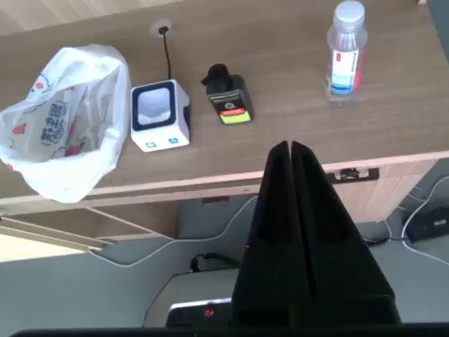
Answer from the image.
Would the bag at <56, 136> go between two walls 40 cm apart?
yes

